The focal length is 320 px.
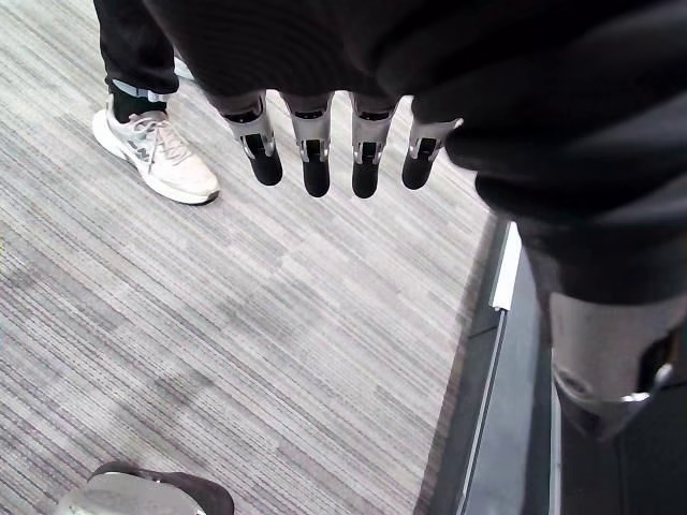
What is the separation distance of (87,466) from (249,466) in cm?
20.7

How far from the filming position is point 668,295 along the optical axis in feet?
0.215

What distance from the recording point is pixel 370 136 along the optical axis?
14.6 cm

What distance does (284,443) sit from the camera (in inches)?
21.07

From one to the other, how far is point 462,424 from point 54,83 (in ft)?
3.488

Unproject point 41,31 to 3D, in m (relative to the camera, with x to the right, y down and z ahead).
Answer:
(-0.709, -0.535, 0.722)

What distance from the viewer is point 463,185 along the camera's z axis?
3.894ft

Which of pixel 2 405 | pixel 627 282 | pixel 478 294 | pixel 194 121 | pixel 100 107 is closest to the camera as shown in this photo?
pixel 627 282

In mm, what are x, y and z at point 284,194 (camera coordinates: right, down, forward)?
(-168, -178, 795)

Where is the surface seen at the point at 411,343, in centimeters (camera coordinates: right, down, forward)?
(12.8, 16.9, 73.4)

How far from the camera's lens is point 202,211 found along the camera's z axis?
0.679m

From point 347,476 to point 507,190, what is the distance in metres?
0.602

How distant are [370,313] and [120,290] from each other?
465 mm

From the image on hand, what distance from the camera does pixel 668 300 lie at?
0.066 metres

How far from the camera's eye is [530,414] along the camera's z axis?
598 millimetres

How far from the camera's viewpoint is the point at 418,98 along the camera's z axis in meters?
0.069

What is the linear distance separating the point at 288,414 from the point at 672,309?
57.4cm

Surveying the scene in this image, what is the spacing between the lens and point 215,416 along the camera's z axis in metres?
0.512

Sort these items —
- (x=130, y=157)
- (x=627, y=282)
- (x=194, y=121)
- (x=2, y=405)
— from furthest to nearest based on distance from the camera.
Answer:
1. (x=194, y=121)
2. (x=130, y=157)
3. (x=2, y=405)
4. (x=627, y=282)

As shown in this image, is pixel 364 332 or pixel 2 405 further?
pixel 364 332

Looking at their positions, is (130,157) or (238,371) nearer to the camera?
(238,371)

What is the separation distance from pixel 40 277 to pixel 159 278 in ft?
0.524

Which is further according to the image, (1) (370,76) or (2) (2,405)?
(2) (2,405)
